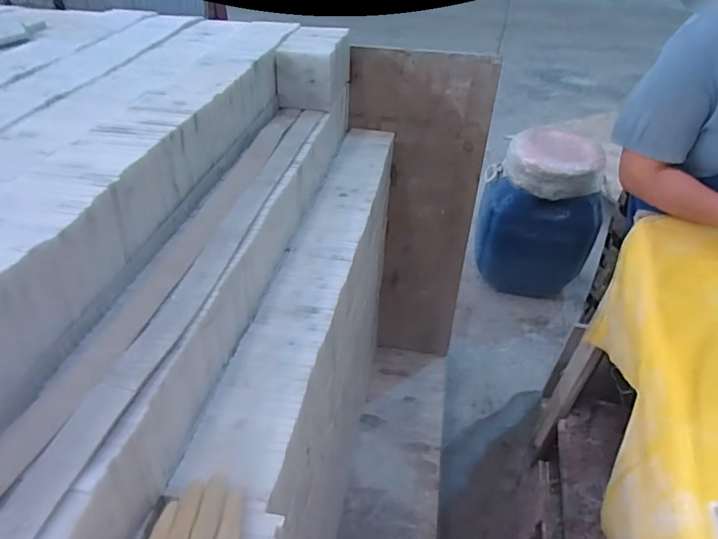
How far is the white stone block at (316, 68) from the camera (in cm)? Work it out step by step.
Opposite edges: (312, 27), (312, 109)
True size ≈ 16.3 cm
Size in pixels = 109 - 27 = 82 px
Focal length ≈ 470 px
Distance from the camera = focal length · true size / size in pixels = 470 · 16.3 / 82 = 93.4 cm
